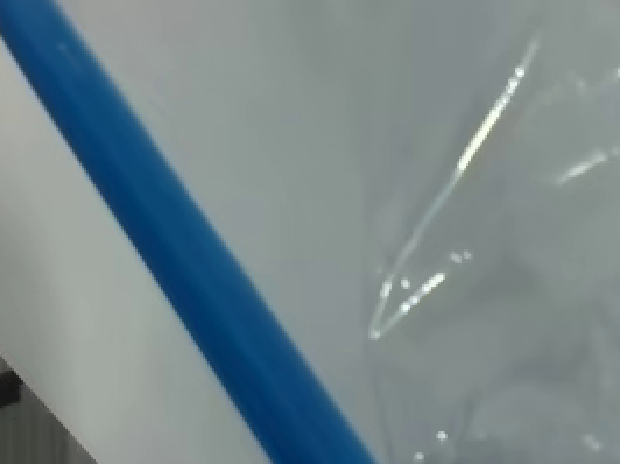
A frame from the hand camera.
In this photo, of the point at (x=420, y=131) and the point at (x=222, y=99), the more distant one is the point at (x=222, y=99).
Relative to the camera, the point at (x=36, y=364) sits at a depth of 524mm.
Between the point at (x=332, y=50) and the point at (x=17, y=87), the one closer to the camera is the point at (x=332, y=50).
The distance between the lens and the point at (x=257, y=78) is 368mm.
